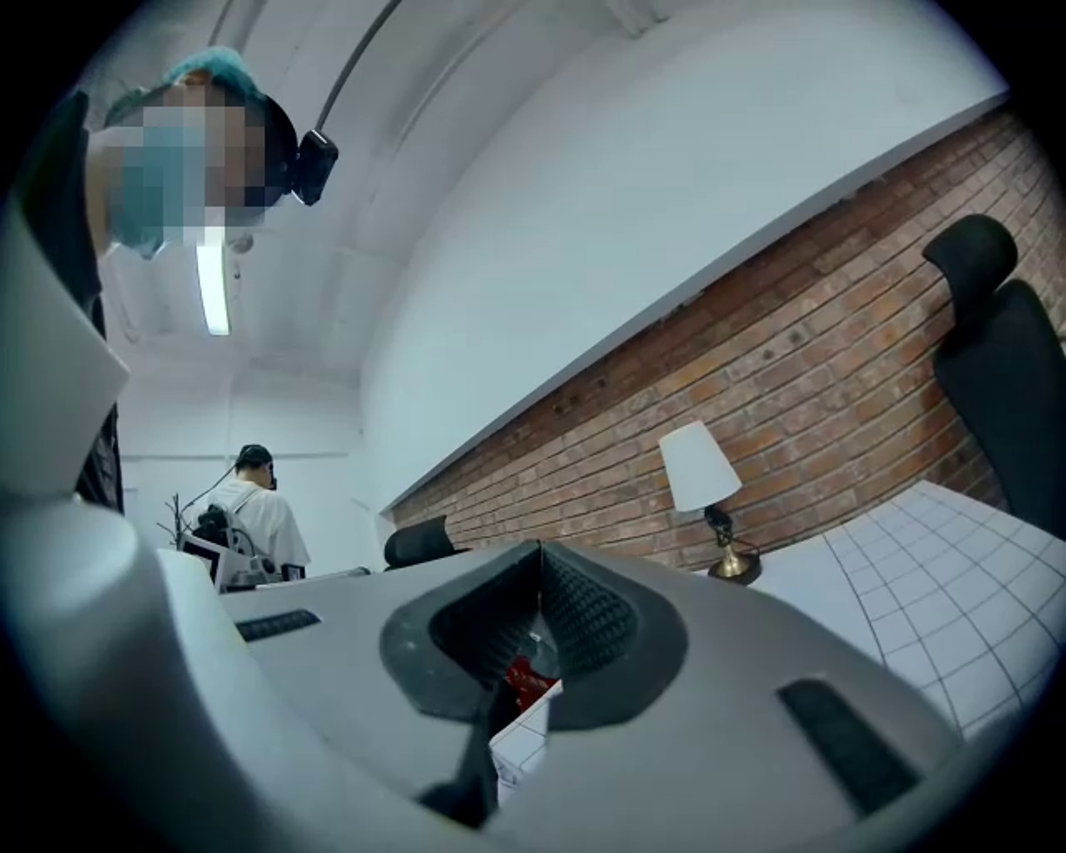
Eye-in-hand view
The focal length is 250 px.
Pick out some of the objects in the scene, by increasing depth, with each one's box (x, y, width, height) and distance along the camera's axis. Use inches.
- white table lamp: [660, 422, 100, 161], 18.8 in
- black office chair: [383, 515, 83, 56], 34.7 in

